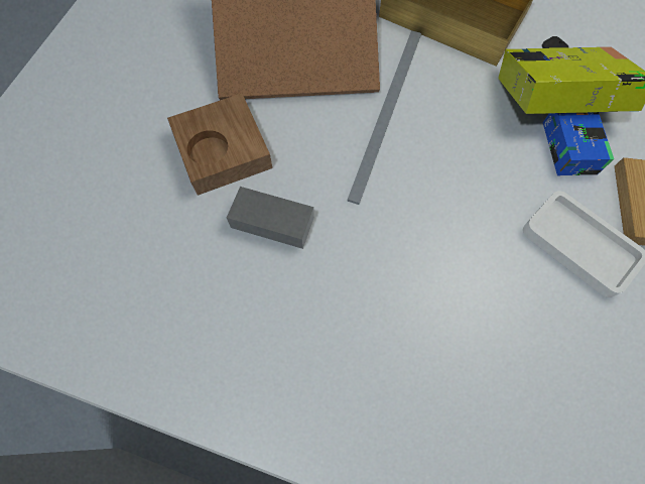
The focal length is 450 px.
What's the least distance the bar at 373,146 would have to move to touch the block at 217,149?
0.08 meters
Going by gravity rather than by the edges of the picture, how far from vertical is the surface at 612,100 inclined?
25°
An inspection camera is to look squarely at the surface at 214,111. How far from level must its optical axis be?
90°
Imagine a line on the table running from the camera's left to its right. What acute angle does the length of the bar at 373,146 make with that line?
70°
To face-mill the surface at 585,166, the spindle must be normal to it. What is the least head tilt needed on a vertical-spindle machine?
90°
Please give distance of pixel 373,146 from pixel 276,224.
0.14 meters
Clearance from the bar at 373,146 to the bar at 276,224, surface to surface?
0.04 meters
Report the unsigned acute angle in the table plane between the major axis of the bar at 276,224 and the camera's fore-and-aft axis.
73°
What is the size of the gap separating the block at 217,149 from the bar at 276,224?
0.02 meters
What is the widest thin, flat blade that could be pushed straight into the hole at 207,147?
0.04 meters
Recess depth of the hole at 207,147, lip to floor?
0.01 meters
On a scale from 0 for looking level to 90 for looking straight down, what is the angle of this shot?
67°
